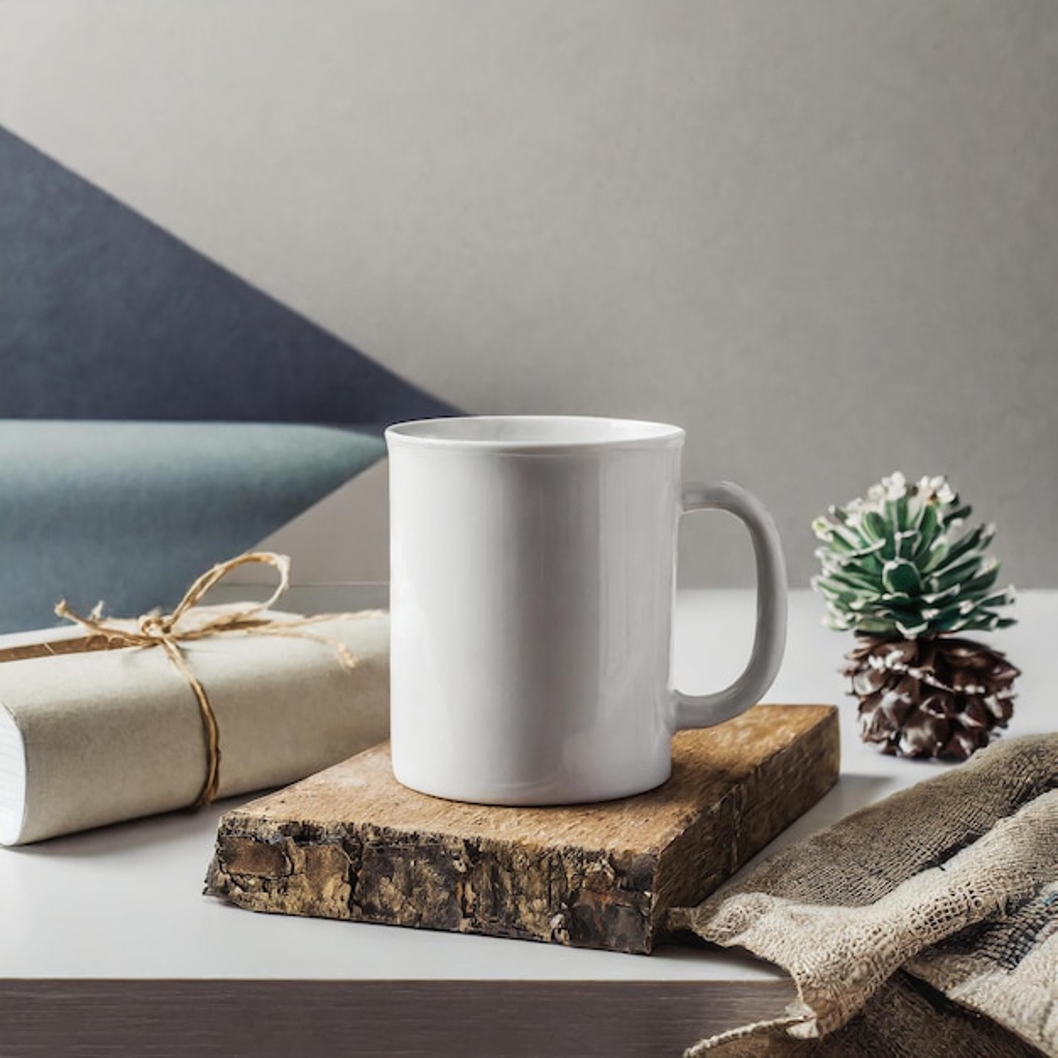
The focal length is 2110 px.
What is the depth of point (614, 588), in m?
0.546
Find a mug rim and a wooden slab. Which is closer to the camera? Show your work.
Mug rim: pixel (534, 433), depth ≈ 60.1 cm
Wooden slab: pixel (531, 847), depth ≈ 50.9 cm
Compare the depths: 50.9 < 60.1
Closer to the camera: wooden slab
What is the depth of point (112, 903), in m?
0.532
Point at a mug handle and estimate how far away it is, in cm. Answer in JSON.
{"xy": [764, 607], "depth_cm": 58.4}
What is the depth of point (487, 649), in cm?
54.3
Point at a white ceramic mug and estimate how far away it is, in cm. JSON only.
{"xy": [551, 605], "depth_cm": 54.1}
